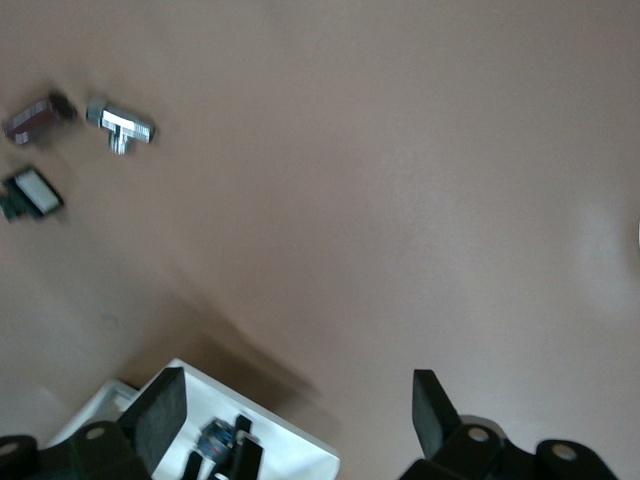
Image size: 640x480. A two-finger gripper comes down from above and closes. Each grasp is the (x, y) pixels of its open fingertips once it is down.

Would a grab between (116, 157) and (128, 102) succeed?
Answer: Yes

